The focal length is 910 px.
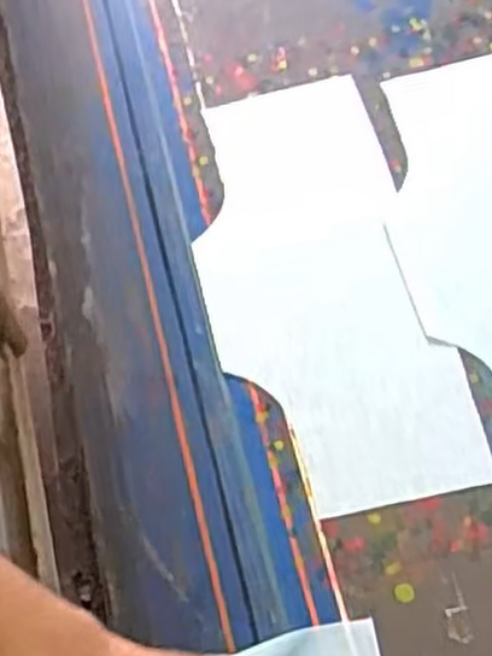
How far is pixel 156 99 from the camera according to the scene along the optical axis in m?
0.624

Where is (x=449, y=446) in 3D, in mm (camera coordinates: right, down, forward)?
(114, 67, 512)

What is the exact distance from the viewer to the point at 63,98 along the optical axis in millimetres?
636

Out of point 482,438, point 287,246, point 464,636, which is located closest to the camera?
point 464,636

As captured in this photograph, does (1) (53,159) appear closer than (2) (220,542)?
No

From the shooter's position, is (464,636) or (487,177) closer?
(464,636)

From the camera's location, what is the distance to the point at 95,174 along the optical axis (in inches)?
23.29

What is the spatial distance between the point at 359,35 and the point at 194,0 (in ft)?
0.399

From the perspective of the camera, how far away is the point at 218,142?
61.0 centimetres

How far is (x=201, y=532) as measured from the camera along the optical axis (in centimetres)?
48.7

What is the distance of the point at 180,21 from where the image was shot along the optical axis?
0.662 meters

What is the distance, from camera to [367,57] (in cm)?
64.3

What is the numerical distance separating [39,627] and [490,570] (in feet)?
0.796

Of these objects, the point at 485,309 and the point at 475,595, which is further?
the point at 485,309

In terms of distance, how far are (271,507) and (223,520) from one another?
0.028 meters

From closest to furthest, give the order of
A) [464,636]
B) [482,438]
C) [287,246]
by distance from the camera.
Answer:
[464,636] → [482,438] → [287,246]

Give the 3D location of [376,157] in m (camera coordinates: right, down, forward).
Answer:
(0.083, -0.108, 0.598)

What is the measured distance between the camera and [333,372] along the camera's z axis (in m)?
0.531

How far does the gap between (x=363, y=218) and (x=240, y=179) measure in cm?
8.4

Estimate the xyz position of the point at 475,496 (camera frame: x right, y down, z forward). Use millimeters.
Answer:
(126, 93, 499)

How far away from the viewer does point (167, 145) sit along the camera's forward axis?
61.0cm

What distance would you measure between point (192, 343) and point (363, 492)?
0.134 m

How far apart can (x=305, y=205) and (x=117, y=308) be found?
0.455 ft
